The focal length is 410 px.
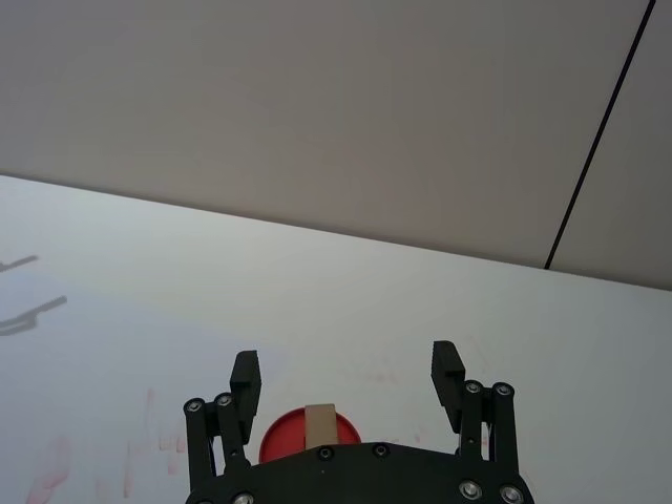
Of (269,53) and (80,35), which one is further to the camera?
(80,35)

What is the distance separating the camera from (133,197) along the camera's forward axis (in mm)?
527

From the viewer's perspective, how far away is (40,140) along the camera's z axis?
0.521 metres

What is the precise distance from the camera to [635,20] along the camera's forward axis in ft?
0.989

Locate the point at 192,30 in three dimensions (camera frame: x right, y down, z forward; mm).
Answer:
(-140, -213, 393)

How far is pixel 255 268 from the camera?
0.406 metres

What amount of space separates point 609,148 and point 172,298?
16.22 inches

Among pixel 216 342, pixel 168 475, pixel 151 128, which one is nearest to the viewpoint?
pixel 168 475

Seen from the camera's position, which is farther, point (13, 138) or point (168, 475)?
point (13, 138)

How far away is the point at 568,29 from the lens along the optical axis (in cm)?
31.7

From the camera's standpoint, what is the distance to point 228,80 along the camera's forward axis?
1.349 ft

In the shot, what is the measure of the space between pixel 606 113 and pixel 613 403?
0.788 ft

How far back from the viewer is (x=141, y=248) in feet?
1.414

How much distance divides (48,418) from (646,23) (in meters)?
0.517

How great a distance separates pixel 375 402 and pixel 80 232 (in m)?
0.374

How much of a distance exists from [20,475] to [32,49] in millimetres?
438

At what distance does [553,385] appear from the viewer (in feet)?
1.046

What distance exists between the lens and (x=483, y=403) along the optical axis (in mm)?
149

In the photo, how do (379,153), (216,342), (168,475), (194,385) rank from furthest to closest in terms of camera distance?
(379,153) > (216,342) > (194,385) > (168,475)

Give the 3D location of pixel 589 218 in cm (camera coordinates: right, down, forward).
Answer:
(24.7, -3.3, 40.2)

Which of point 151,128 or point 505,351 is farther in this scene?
point 151,128

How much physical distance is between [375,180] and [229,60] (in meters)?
0.185

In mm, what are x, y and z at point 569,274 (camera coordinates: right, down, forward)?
(242, 24, 429)
